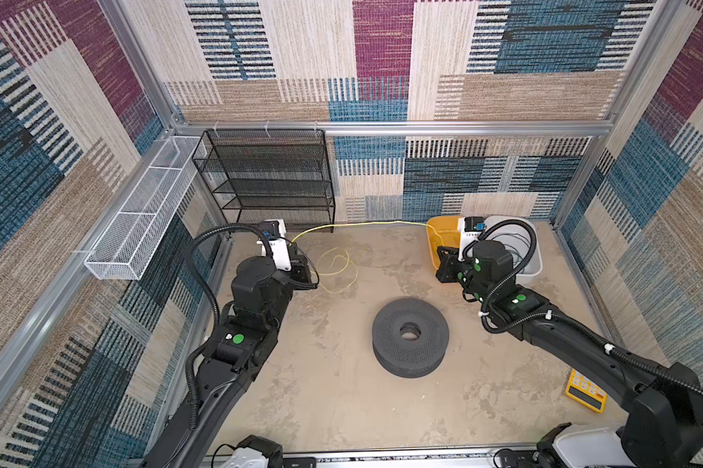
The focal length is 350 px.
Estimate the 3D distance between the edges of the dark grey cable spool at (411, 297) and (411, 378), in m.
0.210
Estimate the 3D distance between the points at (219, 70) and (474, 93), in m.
0.653
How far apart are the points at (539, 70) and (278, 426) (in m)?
1.087
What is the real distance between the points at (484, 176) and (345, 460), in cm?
91.9
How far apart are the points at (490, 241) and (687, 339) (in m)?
0.527
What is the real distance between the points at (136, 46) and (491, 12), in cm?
80.9
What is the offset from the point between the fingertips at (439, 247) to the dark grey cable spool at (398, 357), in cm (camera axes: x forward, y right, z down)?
3.2, -9.4, 26.8
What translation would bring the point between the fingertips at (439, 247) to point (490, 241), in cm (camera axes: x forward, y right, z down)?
-18.3, 6.3, -0.6
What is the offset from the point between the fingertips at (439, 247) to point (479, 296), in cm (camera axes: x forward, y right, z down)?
-16.2, 4.9, 9.7
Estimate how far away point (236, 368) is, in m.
0.473
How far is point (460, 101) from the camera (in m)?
0.944
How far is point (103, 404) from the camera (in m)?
0.705
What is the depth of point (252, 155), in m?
1.052
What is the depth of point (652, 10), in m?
0.793
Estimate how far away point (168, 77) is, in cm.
87.0
